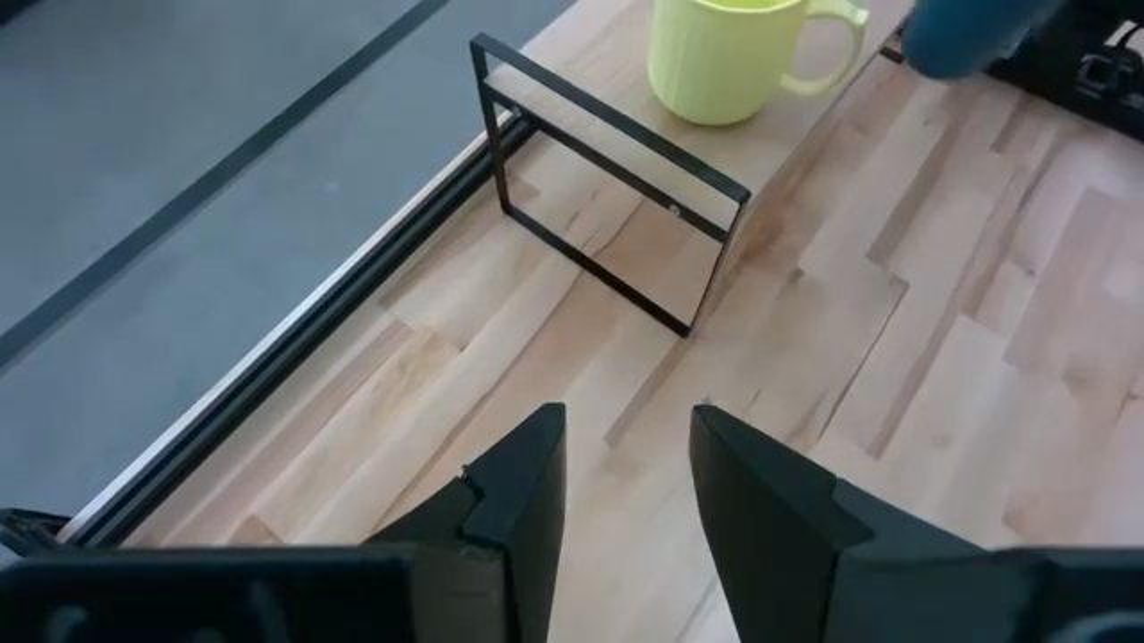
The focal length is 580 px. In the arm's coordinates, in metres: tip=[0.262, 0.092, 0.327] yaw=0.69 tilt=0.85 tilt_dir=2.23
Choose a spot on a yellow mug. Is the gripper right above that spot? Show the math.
Yellow mug: at (724, 41)
Where the gripper would land: (579, 583)
Gap right in the image ~ 0.073 m
Gap up in the image ~ 0.243 m
Image right, in the arm's axes = (cos(yaw), sin(yaw)) = (cos(0.69), sin(0.69)) = (0.771, 0.637)
Image up, in the arm's axes = (-sin(yaw), cos(yaw)) = (-0.637, 0.771)
Move = gap right * image right + gap up * image up = 0.073 * (0.771, 0.637) + 0.243 * (-0.637, 0.771) = (-0.099, 0.234) m
Goal = tip + move = (0.262, 0.092) + (-0.099, 0.234) = (0.163, 0.326) m
Length of the move = sqrt((-0.099)**2 + 0.234**2) = 0.254 m
Lined up (within 0.02 m)? 0.254 >= 0.02, so no
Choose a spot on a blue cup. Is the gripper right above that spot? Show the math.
Blue cup: at (962, 33)
Where the gripper would land: (579, 583)
Gap right in the image ~ 0.233 m
Gap up in the image ~ 0.294 m
Image right, in the arm's axes = (cos(yaw), sin(yaw)) = (cos(0.69), sin(0.69)) = (0.771, 0.637)
Image up, in the arm's axes = (-sin(yaw), cos(yaw)) = (-0.637, 0.771)
Move = gap right * image right + gap up * image up = 0.233 * (0.771, 0.637) + 0.294 * (-0.637, 0.771) = (-0.008, 0.375) m
Goal = tip + move = (0.262, 0.092) + (-0.008, 0.375) = (0.254, 0.467) m
Length of the move = sqrt((-0.008)**2 + 0.375**2) = 0.375 m
Lined up (within 0.02 m)? 0.375 >= 0.02, so no
